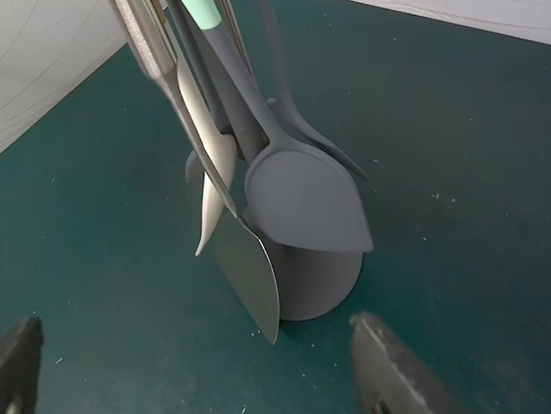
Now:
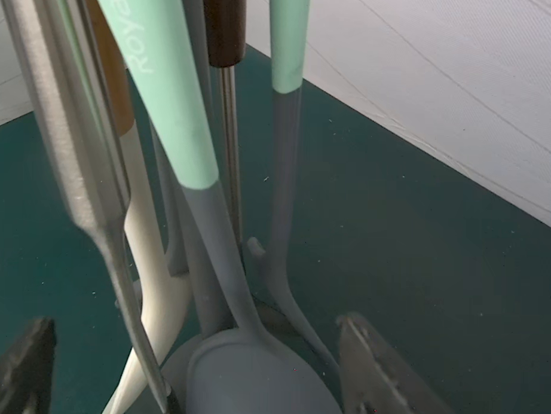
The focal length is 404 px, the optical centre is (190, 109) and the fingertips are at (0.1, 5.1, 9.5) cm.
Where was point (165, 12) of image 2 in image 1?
out of view
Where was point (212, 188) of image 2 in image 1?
[219, 26]
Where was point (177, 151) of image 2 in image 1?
[194, 7]
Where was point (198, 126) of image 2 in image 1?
out of view
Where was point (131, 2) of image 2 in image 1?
out of view
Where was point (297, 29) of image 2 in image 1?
out of view
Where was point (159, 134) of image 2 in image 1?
[184, 1]
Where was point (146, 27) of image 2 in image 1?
out of view
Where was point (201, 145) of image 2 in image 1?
out of view
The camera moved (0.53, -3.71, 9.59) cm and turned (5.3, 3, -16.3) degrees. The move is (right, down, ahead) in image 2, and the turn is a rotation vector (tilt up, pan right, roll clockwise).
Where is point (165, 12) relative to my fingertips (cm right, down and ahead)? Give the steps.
Same point in image 1: out of view, so can't triangulate
Estimated depth ≈ 7.9 cm
Right of the camera = (x − centre x) × depth ÷ focal length = (165 − 190) × 7.9 ÷ 404 = -0.5 cm
Down from the camera = (y − centre y) × depth ÷ focal length = (12 − 109) × 7.9 ÷ 404 = -1.9 cm
Offset = (right, down, depth) − fingertips = (-0.5, -1.9, 7.9) − (0.1, 5.1, 9.5) = (-0.6, -7.0, -1.6) cm
Would closing now pinch that exact spot? no
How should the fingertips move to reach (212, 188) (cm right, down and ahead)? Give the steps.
Same point in image 1: (219, 26)
Lens distortion: small, but non-square pixels can throw off triangulation
Estimated depth ≈ 11.2 cm
Right of the camera ≈ 0.6 cm
Down from the camera ≈ 2.0 cm
Offset = (right, down, depth) − fingertips = (0.6, 2.0, 11.2) − (0.1, 5.1, 9.5) = (0.5, -3.1, 1.7) cm
Would closing now pinch that exact spot? no
